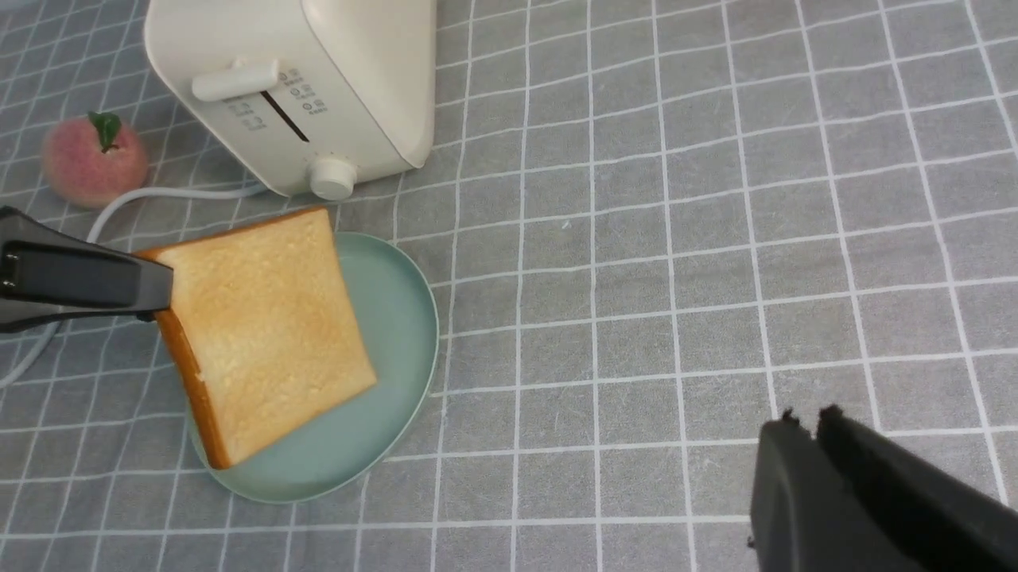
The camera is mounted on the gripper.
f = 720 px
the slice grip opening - 96 millimeters
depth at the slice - 372 millimeters
